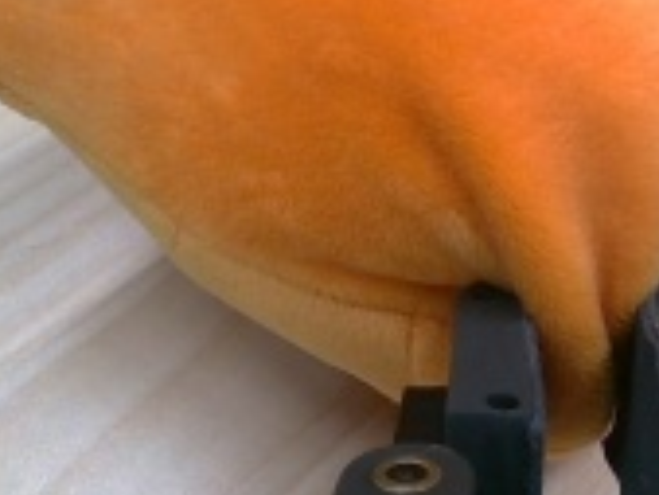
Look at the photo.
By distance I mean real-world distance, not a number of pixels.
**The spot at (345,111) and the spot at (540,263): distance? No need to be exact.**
About 3 centimeters.

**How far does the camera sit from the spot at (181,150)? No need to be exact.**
About 10 centimeters.

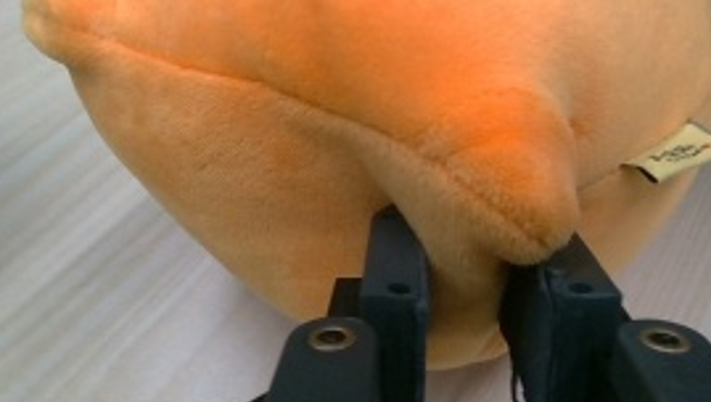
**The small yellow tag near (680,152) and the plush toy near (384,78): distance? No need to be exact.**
About 6 centimeters.

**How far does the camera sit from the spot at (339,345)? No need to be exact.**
About 7 centimeters.

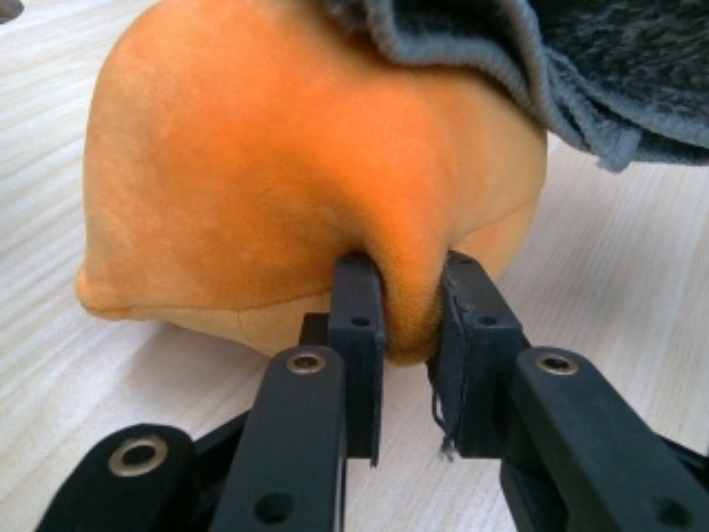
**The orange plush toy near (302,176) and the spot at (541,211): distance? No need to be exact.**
About 17 centimeters.

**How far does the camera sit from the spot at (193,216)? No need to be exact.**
About 10 centimeters.

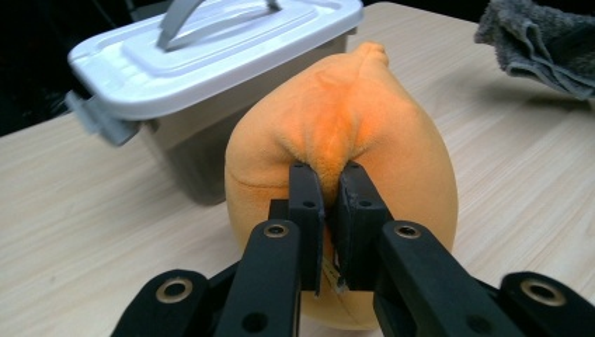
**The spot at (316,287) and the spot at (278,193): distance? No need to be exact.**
About 4 centimeters.

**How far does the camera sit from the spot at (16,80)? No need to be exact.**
About 157 centimeters.

